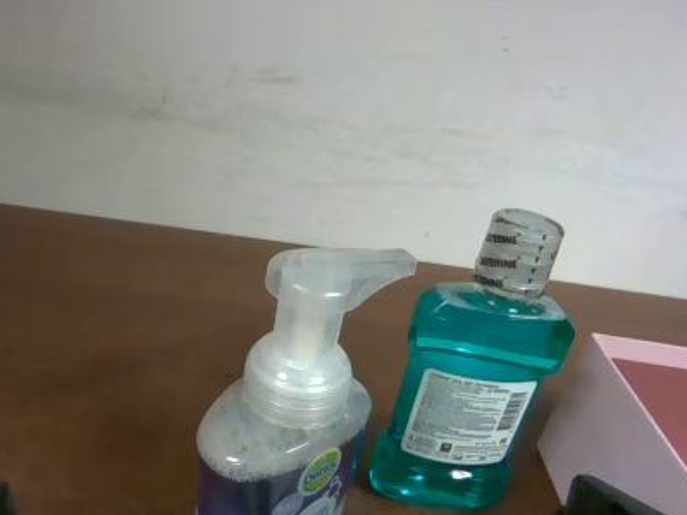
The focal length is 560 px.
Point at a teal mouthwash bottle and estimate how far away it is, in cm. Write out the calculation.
Location: (491, 329)
Edge pixels: (411, 341), (543, 379)
Span in pixels = sqrt((543 - 411)^2 + (379 - 341)^2) = 137 px
True span ≈ 6.8 cm
Depth = focal length * true span / span in pixels = 560 * 6.8 / 137 = 27.8 cm
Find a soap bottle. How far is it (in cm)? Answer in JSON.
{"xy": [284, 422], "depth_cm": 20.5}
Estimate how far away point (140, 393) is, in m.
0.377
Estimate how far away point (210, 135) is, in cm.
57.0
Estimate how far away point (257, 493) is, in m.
0.207
